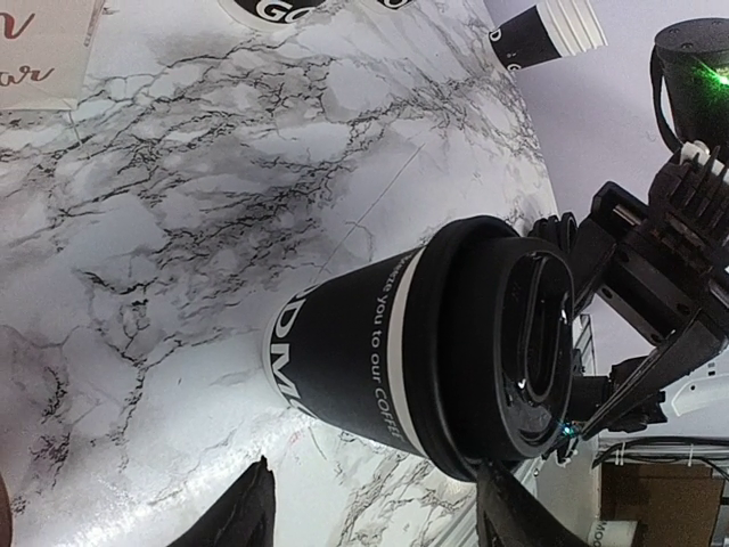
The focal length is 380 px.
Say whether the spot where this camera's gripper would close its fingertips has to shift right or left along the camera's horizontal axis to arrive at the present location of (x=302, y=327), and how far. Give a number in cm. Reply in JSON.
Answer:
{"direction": "left", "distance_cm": 2.7}

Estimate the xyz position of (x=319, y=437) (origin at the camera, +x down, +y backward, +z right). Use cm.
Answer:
(8.3, -19.3, -2.8)

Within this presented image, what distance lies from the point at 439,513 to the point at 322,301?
0.218 meters

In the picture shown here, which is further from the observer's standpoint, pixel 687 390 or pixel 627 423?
pixel 627 423

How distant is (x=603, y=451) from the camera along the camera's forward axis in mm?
615

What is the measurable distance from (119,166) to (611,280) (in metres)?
0.251

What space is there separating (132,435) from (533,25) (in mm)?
548

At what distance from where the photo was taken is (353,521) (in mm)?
199

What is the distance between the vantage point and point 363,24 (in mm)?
266

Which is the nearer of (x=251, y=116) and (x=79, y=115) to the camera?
(x=79, y=115)

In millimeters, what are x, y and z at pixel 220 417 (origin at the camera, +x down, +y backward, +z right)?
(61, -157, -68)

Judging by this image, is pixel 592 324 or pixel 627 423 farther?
pixel 592 324

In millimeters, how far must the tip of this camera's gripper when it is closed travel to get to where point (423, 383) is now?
30

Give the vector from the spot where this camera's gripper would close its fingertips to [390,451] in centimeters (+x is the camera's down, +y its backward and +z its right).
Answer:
(5.5, -13.5, 1.1)

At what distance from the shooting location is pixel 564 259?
0.120m

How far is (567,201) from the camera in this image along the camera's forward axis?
0.593m

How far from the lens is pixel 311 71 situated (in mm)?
220

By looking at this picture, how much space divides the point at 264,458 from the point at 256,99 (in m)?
0.188

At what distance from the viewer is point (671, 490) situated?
1795 mm

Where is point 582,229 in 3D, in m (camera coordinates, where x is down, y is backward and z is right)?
(-0.024, -0.161, 0.099)

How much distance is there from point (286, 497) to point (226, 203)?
5.90 inches

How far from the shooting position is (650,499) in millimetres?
1911

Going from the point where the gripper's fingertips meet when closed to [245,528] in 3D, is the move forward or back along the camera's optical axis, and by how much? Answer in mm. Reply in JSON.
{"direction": "back", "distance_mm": 23}

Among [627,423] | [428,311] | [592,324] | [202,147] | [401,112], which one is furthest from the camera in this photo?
[592,324]

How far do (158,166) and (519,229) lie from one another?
370 mm

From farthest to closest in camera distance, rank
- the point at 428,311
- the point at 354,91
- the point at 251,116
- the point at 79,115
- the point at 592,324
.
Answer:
1. the point at 592,324
2. the point at 354,91
3. the point at 251,116
4. the point at 79,115
5. the point at 428,311

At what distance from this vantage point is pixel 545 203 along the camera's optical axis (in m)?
0.496
